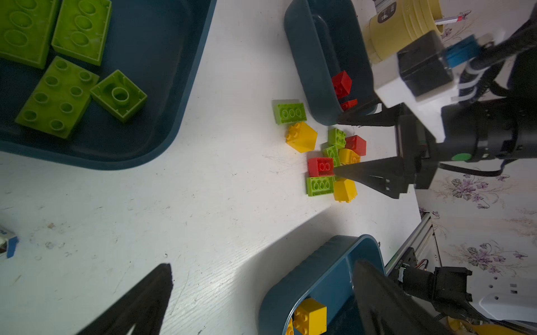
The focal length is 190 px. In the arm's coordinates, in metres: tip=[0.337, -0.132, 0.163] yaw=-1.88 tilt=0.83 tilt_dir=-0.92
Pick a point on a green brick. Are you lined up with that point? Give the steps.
Green brick: at (54, 107)
Where the gripper would land if lowered vertically: (192, 232)
Error right in the picture ≈ -0.124 m
Error up in the picture ≈ 0.108 m
Picture right, in the arm's axes = (cos(yaw), sin(yaw)) = (cos(-1.88), sin(-1.88)) = (-0.304, -0.953)
Picture up, in the arm's axes = (-sin(yaw), cos(yaw)) = (0.953, -0.304)
Move = error right × picture right + error up × picture up = -0.124 × (-0.304, -0.953) + 0.108 × (0.953, -0.304) = (0.141, 0.085) m
Target = tip + move = (0.337, -0.132) + (0.141, 0.085) = (0.478, -0.047) m
Length of the move = √(0.141² + 0.085²) = 0.165 m
Lined up (within 0.02 m)? 0.165 ≥ 0.02, so no
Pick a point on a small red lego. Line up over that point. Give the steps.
Small red lego: at (357, 143)
Where the gripper would land if lowered vertically: (192, 232)
Error right in the picture ≈ 0.320 m
Error up in the picture ≈ 0.146 m
Picture right, in the arm's axes = (cos(yaw), sin(yaw)) = (cos(-1.88), sin(-1.88)) = (-0.304, -0.953)
Picture up, in the arm's axes = (-sin(yaw), cos(yaw)) = (0.953, -0.304)
Move = error right × picture right + error up × picture up = 0.320 × (-0.304, -0.953) + 0.146 × (0.953, -0.304) = (0.042, -0.349) m
Target = tip + move = (0.337, -0.132) + (0.042, -0.349) = (0.379, -0.481) m
Length of the move = √(0.042² + (-0.349)²) = 0.352 m
Lined up before the move (within 0.02 m)? 0.352 ≥ 0.02, so no
